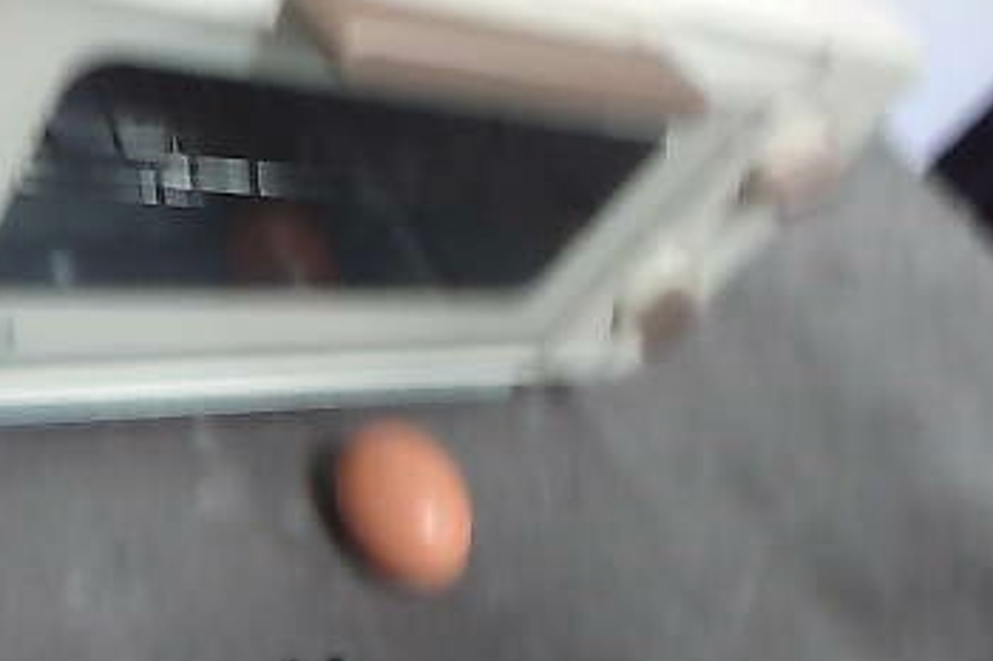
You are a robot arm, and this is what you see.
true width of the egg seen at (398, 486):
4.7 cm
